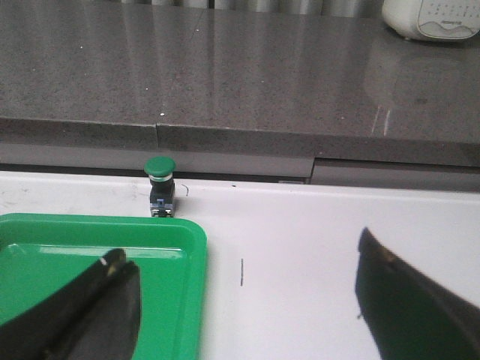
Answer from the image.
Would shoving the green tray at pixel (x=46, y=249) rightward bring it closer to the middle of the picture? Answer: yes
To find the green tray at pixel (x=46, y=249) in a copy of this photo flipped top-to-bottom, should you look on the left or right? Answer: left
Suppose the green button at pixel (x=159, y=166) were carried across to the other side of the gripper. Would the gripper then be to the left of it, as the camera sees it? Answer: yes
